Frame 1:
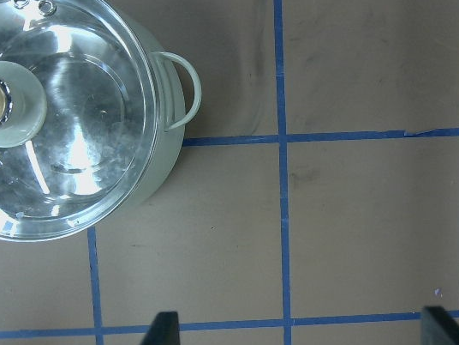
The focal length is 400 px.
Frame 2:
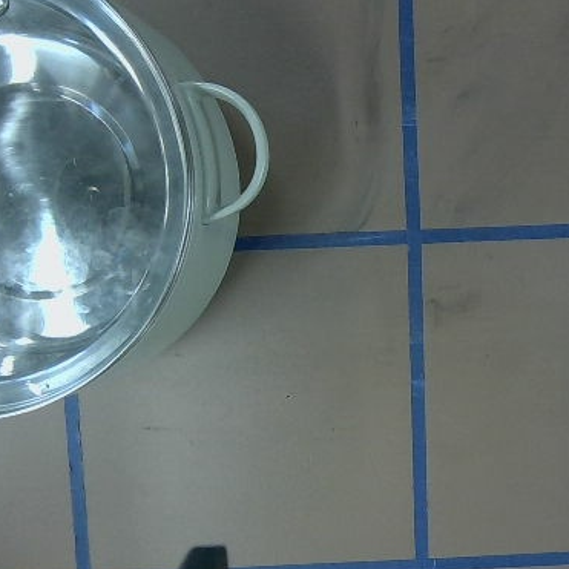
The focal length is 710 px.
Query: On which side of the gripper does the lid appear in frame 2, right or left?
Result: left
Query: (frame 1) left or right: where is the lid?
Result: left
